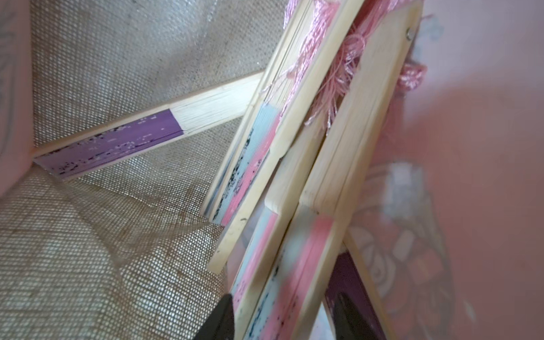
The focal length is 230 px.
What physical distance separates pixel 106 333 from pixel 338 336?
122 millimetres

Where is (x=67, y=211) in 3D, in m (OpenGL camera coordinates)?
(-0.147, -0.028, -0.168)

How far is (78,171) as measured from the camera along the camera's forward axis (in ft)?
0.608

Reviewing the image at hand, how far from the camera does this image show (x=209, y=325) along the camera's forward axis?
76mm

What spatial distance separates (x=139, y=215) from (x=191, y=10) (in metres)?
0.150

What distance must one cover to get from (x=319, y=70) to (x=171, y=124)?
0.407 feet

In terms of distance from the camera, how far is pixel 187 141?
0.202m

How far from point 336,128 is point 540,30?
0.101 meters

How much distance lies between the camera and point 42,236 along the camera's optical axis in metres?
0.150

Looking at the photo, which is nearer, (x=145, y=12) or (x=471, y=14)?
(x=471, y=14)

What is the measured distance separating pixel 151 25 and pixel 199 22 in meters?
0.031

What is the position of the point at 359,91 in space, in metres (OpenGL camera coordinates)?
(0.043, 0.035, -0.110)

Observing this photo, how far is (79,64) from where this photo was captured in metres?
0.159

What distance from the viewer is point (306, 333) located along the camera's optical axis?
0.260 feet

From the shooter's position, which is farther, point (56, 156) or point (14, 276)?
point (56, 156)

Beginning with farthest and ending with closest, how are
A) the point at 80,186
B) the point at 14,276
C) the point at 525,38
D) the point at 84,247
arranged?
the point at 80,186 > the point at 84,247 > the point at 14,276 > the point at 525,38

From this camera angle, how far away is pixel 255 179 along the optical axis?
14.3 centimetres

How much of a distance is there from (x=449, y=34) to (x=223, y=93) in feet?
0.477

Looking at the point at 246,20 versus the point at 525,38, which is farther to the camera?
the point at 246,20

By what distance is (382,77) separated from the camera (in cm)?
10.4

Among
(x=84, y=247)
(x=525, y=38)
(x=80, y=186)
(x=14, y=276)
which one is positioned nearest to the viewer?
(x=525, y=38)

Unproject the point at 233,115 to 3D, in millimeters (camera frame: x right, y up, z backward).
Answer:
(-31, 41, -188)

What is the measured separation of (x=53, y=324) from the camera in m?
0.117
